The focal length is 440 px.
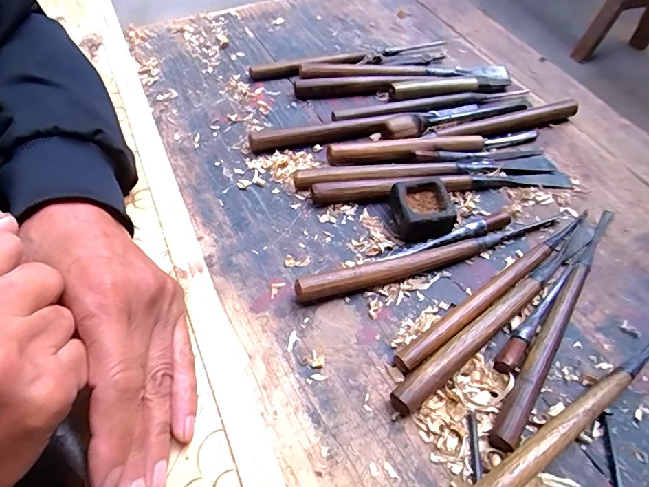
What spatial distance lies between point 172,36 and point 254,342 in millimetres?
438

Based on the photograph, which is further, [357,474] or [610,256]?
[610,256]

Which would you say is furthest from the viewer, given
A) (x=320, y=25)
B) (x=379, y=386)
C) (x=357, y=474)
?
(x=320, y=25)

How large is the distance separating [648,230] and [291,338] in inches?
13.42

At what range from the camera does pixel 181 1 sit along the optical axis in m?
1.571

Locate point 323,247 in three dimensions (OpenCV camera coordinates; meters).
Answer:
(-0.001, 0.004, 0.369)

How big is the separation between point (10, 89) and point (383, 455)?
1.181 ft

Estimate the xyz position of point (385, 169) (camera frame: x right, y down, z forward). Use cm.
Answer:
(5.7, -7.0, 40.9)

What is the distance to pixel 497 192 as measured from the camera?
418mm

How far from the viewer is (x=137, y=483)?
21.2 cm

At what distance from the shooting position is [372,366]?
0.309 m

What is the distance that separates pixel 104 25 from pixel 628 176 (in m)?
0.589

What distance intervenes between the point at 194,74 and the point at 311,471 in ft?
1.434

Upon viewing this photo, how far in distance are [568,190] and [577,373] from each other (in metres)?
0.188

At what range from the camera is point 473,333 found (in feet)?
1.021

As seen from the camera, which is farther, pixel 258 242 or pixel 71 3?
pixel 71 3

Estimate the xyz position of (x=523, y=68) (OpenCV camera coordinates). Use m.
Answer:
(0.248, -0.218, 0.543)

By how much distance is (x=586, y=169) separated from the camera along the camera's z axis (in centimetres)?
44.3

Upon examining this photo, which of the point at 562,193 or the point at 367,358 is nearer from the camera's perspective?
the point at 367,358

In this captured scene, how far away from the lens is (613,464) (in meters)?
0.281

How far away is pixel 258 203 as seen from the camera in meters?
0.394

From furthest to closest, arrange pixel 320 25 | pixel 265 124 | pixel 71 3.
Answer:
pixel 320 25 > pixel 71 3 > pixel 265 124

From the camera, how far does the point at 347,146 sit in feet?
1.383
